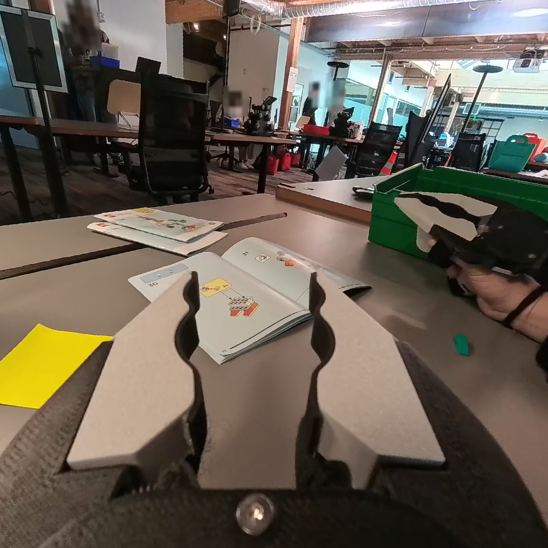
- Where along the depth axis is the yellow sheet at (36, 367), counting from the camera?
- 0.205 m
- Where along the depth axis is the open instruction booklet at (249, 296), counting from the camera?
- 0.324 m
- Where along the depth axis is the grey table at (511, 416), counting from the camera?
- 0.231 m
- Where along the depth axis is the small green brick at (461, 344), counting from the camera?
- 0.302 m
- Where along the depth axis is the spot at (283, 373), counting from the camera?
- 0.237 m
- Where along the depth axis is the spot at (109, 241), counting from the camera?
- 0.428 m
